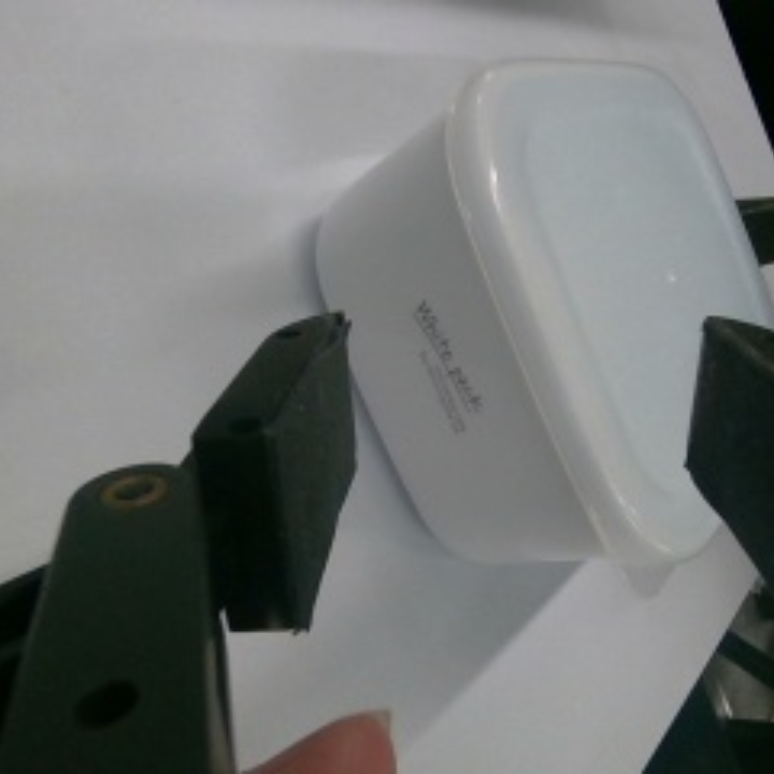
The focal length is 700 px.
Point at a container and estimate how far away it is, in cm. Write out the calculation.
Pixel: (536, 249)
Opposite edges: (467, 83), (646, 564)
Size in the image = sqrt((646 - 467)^2 + (564 - 83)^2) = 513 px
Real size: about 10.3 cm
Distance from the camera = focal length * real size / size in the image = 700 * 10.3 / 513 = 14.1 cm
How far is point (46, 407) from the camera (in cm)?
12.4
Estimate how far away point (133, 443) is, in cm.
13.4
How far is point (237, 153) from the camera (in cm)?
16.7
